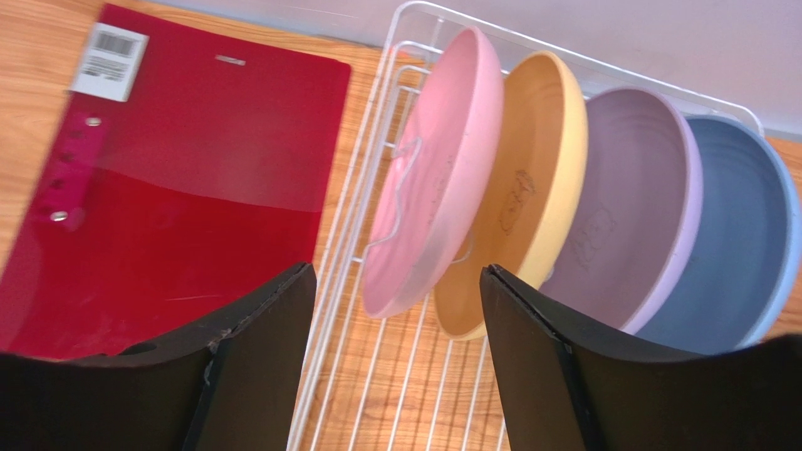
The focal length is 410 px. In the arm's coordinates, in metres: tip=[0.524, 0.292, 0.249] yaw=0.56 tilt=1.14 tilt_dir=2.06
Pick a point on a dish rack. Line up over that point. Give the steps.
Dish rack: pixel (377, 404)
Spot straight below the gripper: (372, 294)
Offset right in the picture ~ 0.015 m
Offset up in the picture ~ -0.086 m
Picture right, in the arm's axes = (cos(yaw), sin(yaw)) = (cos(0.56), sin(0.56)) = (0.847, 0.531)
Picture up, in the arm's axes = (-sin(yaw), cos(yaw)) = (-0.531, 0.847)
Move = offset right * picture right + offset up * picture up = 0.015 * (0.847, 0.531) + (-0.086) * (-0.531, 0.847) = (0.058, -0.065) m
New position = tip + move = (0.524, 0.292) + (0.058, -0.065) = (0.582, 0.227) m
Distance to move = sqrt(0.058**2 + (-0.065)**2) = 0.087 m
Lined up before moving (within 0.02 m)? 0.087 >= 0.02, so no
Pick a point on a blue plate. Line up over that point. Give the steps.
Blue plate: pixel (717, 315)
Spot straight below the gripper: (372, 294)
Offset right in the picture ~ 0.191 m
Offset up in the picture ~ -0.016 m
Picture right, in the arm's axes = (cos(yaw), sin(yaw)) = (cos(0.56), sin(0.56)) = (0.847, 0.531)
Picture up, in the arm's axes = (-sin(yaw), cos(yaw)) = (-0.531, 0.847)
Move = offset right * picture right + offset up * picture up = 0.191 * (0.847, 0.531) + (-0.016) * (-0.531, 0.847) = (0.170, 0.088) m
New position = tip + move = (0.524, 0.292) + (0.170, 0.088) = (0.694, 0.380) m
Distance to move = sqrt(0.170**2 + 0.088**2) = 0.191 m
Lined up before moving (within 0.02 m)? 0.191 >= 0.02, so no
